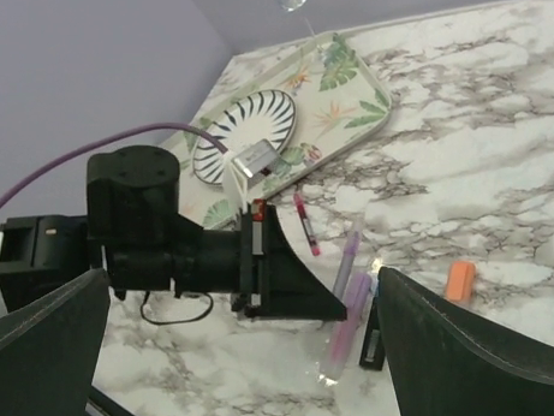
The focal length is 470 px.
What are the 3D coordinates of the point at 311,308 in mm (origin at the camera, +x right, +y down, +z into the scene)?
(31, 89, 418)

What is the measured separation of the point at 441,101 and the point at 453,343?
23.59 inches

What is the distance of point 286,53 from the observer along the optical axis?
0.932 metres

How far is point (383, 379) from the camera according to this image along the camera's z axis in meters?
0.459

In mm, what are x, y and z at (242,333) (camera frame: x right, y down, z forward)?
(-44, 157, 584)

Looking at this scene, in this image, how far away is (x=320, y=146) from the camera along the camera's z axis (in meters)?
0.700

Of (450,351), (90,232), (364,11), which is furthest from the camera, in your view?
(364,11)

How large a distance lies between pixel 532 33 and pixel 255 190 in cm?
42.7

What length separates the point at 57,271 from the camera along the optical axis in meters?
0.343

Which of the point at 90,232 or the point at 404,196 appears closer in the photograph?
the point at 90,232

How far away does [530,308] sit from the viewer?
1.403 feet

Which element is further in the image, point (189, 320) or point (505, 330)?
point (189, 320)

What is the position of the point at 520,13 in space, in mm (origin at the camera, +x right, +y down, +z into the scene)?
(330, -263, 651)

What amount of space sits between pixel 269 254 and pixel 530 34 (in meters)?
0.475

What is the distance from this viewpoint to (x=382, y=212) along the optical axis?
578mm

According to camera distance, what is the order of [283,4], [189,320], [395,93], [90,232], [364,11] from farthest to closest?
[364,11], [283,4], [395,93], [189,320], [90,232]

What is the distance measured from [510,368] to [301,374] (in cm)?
46.1

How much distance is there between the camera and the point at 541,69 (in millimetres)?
579

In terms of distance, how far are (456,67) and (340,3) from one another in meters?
0.277

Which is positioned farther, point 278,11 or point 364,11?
point 278,11

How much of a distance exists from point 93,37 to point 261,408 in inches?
27.07

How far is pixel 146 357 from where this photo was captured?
64.6 centimetres

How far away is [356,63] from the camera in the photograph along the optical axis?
77.1 cm
